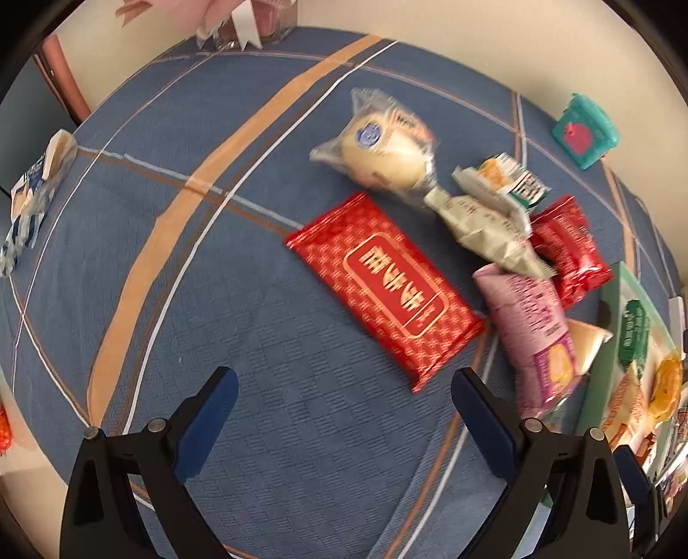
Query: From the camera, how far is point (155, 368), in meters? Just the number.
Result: 0.128
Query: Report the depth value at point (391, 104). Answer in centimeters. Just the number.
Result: 13.6
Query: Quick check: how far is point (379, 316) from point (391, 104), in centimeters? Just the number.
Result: 13.4
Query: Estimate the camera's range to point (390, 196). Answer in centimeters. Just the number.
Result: 16.4
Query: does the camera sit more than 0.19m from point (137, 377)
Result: no
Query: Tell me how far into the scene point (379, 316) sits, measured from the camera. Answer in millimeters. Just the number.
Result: 136
